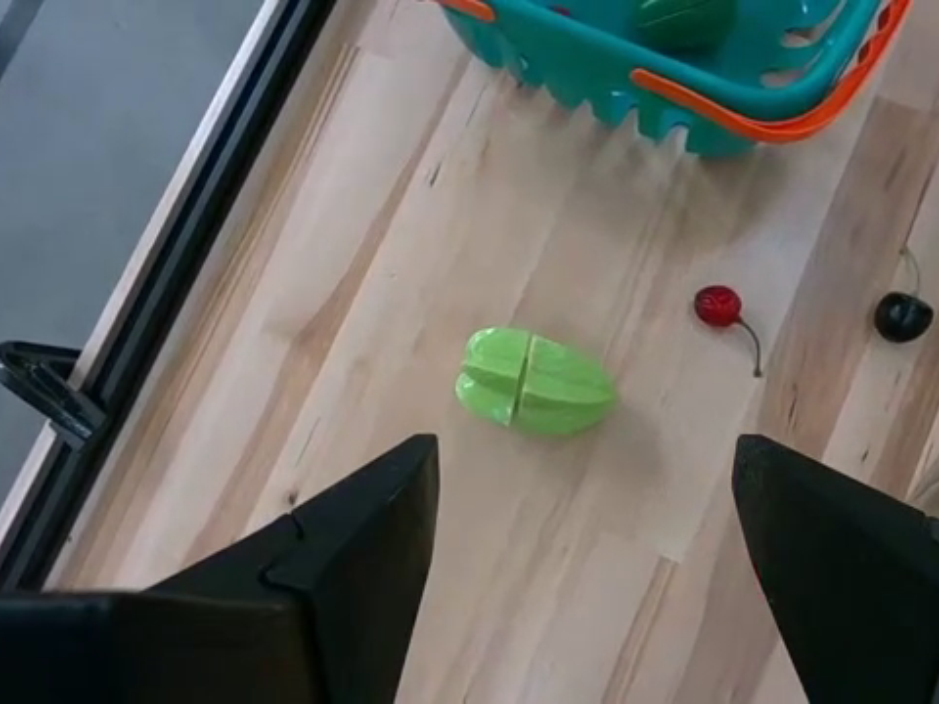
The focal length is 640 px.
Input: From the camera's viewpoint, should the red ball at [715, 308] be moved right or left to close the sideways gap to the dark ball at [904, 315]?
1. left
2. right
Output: 2.
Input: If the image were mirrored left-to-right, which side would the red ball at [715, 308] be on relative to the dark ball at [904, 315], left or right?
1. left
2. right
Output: 2.
